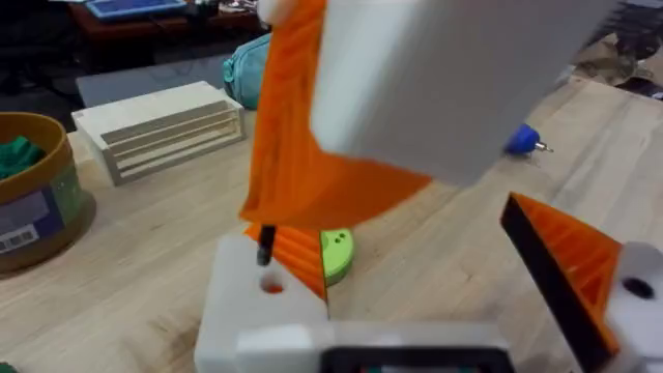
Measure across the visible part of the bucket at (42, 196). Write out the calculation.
True size: about 14.2 cm
Edges: (42, 116), (42, 260)
Apparent size = 260 - 116 = 144 px
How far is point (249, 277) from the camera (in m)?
0.128
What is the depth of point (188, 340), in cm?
30.2
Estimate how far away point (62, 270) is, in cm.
34.8
